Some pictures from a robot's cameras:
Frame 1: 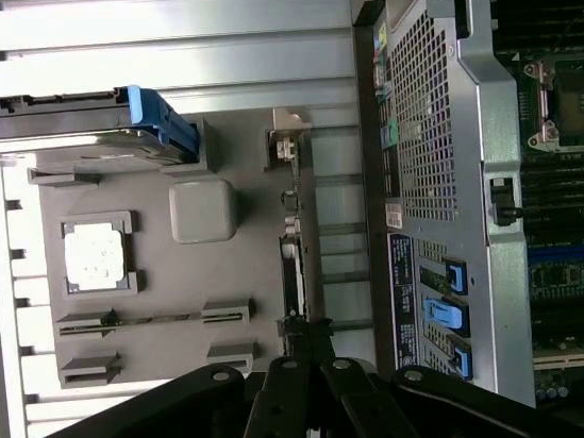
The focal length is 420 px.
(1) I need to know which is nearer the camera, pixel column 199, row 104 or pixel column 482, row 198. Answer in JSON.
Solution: {"result": "pixel column 482, row 198"}
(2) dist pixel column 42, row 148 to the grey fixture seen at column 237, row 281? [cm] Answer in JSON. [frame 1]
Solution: {"result_cm": 18.2}
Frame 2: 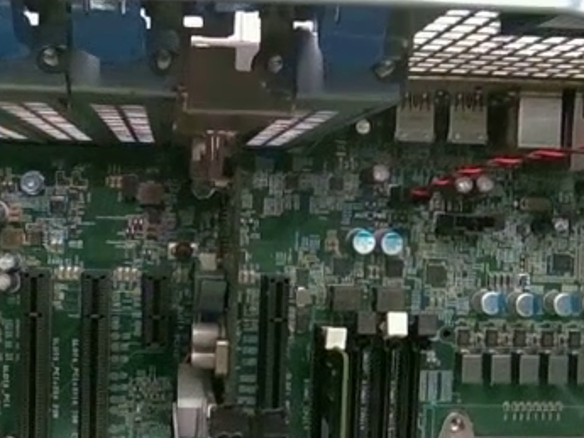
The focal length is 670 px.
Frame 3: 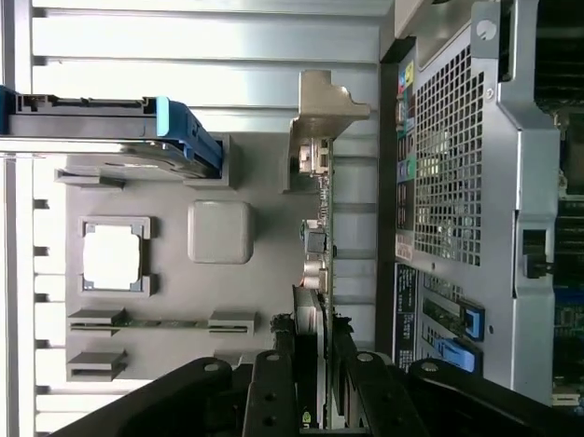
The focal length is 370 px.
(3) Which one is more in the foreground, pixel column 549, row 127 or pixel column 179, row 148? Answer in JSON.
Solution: {"result": "pixel column 549, row 127"}
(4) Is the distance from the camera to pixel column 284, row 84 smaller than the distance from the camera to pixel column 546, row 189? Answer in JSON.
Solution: {"result": false}
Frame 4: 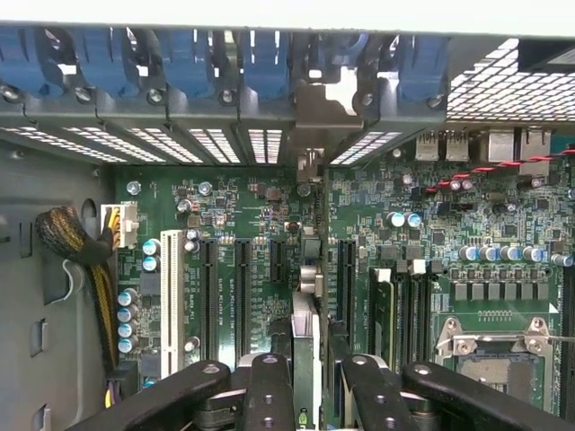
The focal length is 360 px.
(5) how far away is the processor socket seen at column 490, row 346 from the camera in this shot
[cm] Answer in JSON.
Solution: {"result_cm": 21.7}
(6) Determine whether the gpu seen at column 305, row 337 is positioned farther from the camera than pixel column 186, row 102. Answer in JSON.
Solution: {"result": true}
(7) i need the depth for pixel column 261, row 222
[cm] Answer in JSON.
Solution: {"result_cm": 21.1}
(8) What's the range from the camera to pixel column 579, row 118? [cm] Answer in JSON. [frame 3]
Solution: {"result_cm": 29.4}
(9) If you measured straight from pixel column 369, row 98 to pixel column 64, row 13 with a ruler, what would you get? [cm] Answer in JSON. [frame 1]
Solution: {"result_cm": 25.1}
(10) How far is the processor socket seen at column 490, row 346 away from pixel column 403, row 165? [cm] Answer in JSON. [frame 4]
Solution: {"result_cm": 12.4}
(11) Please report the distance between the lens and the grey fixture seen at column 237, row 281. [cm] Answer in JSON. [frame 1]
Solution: {"result_cm": 33.2}
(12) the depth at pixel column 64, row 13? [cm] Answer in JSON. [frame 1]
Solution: {"result_cm": 32.4}
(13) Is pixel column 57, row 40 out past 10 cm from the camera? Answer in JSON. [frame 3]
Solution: {"result": true}
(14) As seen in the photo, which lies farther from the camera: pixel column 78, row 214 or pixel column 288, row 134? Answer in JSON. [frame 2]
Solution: {"result": "pixel column 78, row 214"}
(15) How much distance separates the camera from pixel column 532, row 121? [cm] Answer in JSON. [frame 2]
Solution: {"result_cm": 21.9}
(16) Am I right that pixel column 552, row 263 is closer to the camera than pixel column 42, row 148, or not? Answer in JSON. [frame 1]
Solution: {"result": false}
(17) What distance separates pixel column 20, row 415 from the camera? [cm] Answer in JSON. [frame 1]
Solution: {"result_cm": 33.7}
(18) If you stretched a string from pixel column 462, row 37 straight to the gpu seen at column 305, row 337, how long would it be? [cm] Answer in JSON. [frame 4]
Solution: {"result_cm": 10.6}
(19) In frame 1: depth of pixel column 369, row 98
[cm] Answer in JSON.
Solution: {"result_cm": 31.9}
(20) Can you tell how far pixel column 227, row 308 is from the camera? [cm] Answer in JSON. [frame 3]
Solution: {"result_cm": 30.2}
